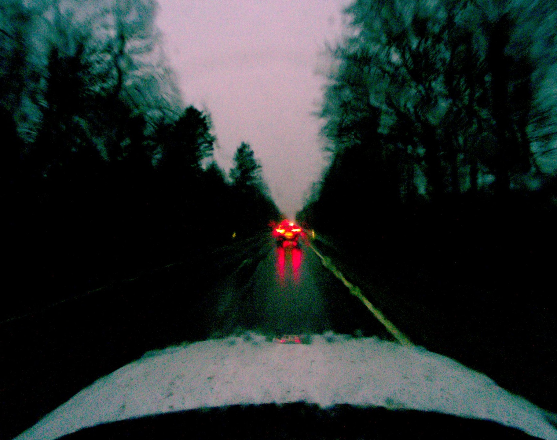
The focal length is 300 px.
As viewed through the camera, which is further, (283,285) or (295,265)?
(295,265)

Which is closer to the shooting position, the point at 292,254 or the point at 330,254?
the point at 330,254

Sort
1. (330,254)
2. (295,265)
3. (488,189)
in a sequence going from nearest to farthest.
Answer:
(330,254), (488,189), (295,265)

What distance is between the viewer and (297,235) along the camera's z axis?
2166 cm

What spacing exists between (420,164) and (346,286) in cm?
1772

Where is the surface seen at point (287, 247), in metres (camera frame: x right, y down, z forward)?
(0.69, 2.00, 21.80)

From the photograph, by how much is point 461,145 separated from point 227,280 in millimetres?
15182

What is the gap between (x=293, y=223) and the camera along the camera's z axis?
21.6 m

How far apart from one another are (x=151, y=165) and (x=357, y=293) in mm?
22982

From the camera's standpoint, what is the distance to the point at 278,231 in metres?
21.7

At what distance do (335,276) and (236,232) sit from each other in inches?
968

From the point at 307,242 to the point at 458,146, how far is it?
435 inches

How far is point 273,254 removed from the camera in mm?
21702

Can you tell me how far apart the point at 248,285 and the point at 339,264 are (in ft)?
16.9

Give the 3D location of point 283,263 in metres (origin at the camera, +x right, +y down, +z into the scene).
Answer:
(0.33, 3.18, 21.65)

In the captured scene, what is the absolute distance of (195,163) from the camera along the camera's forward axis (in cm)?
2523

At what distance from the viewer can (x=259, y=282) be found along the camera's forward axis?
7.95 meters

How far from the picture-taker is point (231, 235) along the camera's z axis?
32645 mm

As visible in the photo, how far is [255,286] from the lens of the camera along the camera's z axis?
24.5 ft

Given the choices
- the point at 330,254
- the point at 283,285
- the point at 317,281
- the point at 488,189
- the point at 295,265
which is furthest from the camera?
the point at 295,265

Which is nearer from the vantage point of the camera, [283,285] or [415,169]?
[283,285]

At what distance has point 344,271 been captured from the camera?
957cm

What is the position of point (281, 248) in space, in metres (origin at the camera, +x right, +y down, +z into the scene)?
(0.22, 2.07, 21.69)
